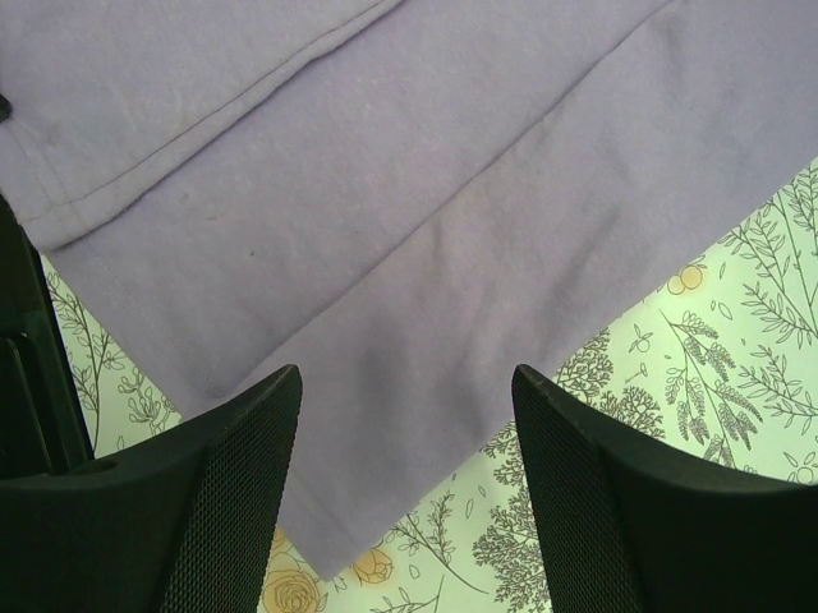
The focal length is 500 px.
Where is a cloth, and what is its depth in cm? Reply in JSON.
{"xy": [473, 184], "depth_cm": 21.6}
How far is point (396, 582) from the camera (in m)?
0.229
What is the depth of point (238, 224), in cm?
21.7
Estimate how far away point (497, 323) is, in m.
0.221
